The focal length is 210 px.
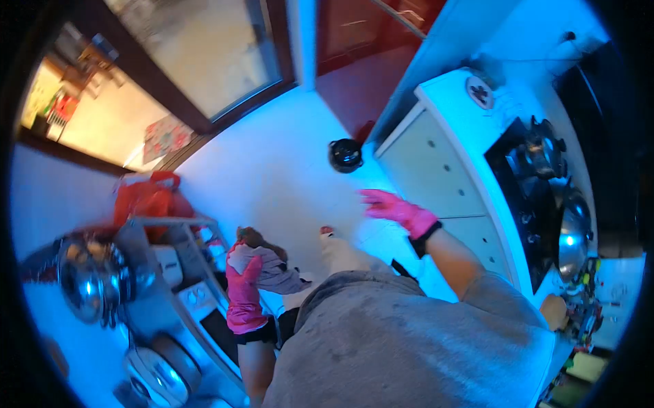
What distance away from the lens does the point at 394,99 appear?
74.8cm

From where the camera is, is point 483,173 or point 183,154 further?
point 183,154

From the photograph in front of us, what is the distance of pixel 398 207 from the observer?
1.537 feet

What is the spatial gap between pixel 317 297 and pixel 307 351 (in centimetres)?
23.0

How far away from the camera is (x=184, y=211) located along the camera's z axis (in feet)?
3.468

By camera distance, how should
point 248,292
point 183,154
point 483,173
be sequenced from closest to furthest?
point 248,292
point 483,173
point 183,154

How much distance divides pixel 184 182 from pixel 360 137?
3.957 feet

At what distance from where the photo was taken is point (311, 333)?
0.794ft

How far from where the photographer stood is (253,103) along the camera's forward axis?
1602 mm

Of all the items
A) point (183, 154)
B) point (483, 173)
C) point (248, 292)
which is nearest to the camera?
point (248, 292)

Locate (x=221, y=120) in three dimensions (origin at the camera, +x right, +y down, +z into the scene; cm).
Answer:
(-95.5, -74.3, 161.7)

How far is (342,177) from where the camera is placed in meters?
1.289

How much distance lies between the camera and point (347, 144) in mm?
1212

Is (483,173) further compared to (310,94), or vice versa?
(310,94)

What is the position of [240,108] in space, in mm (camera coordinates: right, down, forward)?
(-758, -821, 1580)

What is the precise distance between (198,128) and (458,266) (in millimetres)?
2041

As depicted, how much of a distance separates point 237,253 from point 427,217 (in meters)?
0.409

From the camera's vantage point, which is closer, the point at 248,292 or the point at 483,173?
the point at 248,292

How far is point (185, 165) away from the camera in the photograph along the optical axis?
1220 millimetres

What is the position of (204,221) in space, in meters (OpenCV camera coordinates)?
(-0.755, 0.114, 1.136)

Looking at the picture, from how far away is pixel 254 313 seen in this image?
370mm

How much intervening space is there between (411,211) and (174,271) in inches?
38.27

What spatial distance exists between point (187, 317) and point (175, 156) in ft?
3.971
